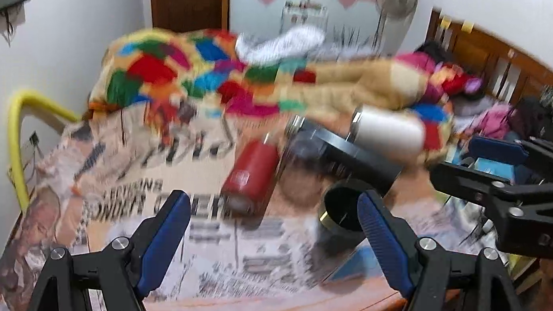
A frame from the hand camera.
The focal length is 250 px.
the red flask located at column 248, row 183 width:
5.9cm
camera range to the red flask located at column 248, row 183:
31.7cm
